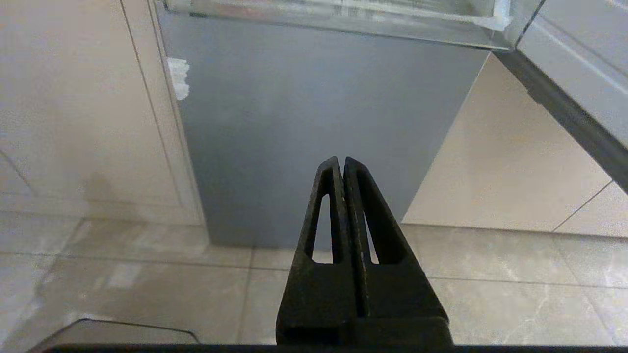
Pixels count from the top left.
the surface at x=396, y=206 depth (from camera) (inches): 37
